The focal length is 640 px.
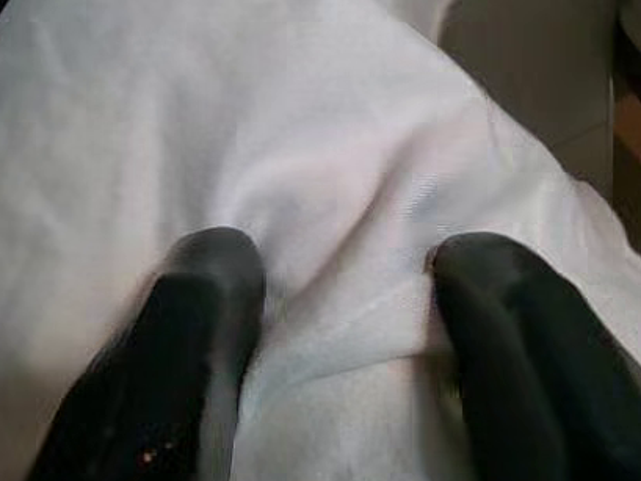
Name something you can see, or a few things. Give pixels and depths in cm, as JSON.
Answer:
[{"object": "white cloth", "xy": [256, 88], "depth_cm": 12.2}]

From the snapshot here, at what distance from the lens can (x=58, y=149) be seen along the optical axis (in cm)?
12.7

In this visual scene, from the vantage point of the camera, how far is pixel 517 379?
0.232 feet

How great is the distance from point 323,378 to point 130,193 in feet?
0.18

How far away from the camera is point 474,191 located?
4.34 inches

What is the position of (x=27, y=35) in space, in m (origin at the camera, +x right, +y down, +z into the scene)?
(-0.069, -0.048, 0.143)

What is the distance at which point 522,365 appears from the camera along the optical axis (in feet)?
0.23

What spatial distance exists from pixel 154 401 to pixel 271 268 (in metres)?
0.05

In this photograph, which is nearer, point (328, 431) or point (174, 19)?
point (328, 431)

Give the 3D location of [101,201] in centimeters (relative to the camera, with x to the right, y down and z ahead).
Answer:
(-4.3, -0.8, 12.2)

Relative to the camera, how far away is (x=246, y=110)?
4.76 inches

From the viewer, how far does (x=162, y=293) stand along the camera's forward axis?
0.08 m

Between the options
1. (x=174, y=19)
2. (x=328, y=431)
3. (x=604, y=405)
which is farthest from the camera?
(x=174, y=19)

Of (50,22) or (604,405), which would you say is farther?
(50,22)

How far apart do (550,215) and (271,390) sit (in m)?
0.06

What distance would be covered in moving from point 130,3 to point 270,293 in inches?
3.10

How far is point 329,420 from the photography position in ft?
0.29

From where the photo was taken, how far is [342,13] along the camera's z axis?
0.13 meters
